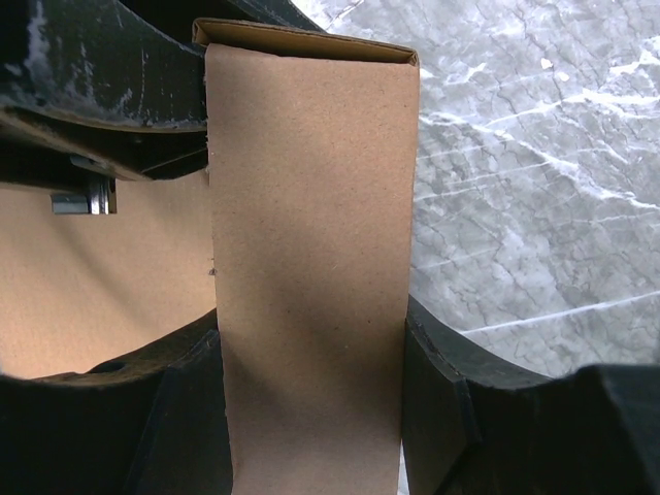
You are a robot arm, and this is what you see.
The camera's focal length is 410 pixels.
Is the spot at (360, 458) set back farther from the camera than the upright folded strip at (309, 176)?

Yep

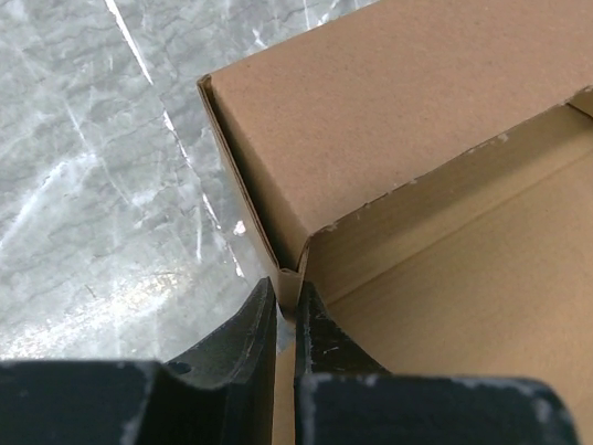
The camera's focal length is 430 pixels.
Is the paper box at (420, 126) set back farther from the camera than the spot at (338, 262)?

Nope

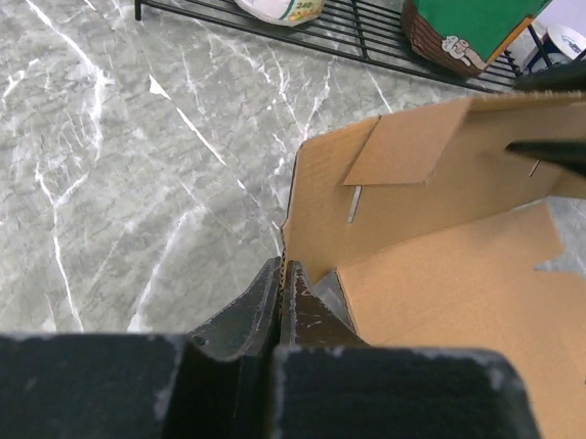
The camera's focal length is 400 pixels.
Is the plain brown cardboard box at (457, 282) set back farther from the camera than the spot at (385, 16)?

Nope

